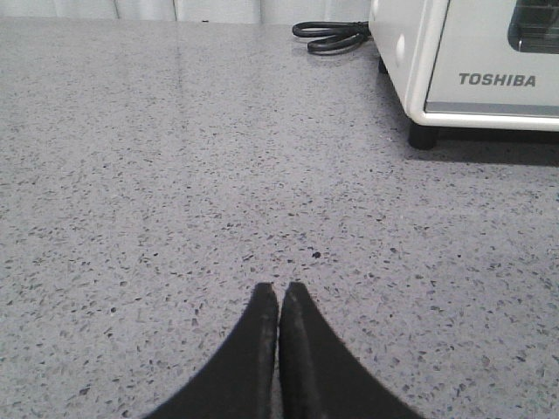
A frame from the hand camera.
what is distance between pixel column 487, row 378 and pixel column 509, row 81
Give it in cm. Roughly is fine. Say it as you would aloud.
Sixteen centimetres.
Need to know if pixel column 20, row 185 is further from the camera than pixel column 439, row 342.
Yes.
As seen in the photo, which lies farther from the camera: pixel column 509, row 81 or pixel column 33, row 115?
Pixel column 33, row 115.
Checking: how far is pixel column 97, row 361 from pixel column 20, row 185 in cm? Roughly is fine. Say it as you would aloud.
Fourteen centimetres.
What's the straight distance from pixel column 33, row 115 over to pixel column 439, row 342 in cm? Roughly is fine. Say it as you would aloud.
Thirty-one centimetres.
Report the depth value at pixel column 487, row 378. Give it in cm. Roughly is fine. Say it as you would aloud.
Fifteen centimetres.
Depth estimate for pixel column 97, row 361, please. Give it in cm. Roughly is fine. Say it as you would aloud.
Fifteen centimetres.
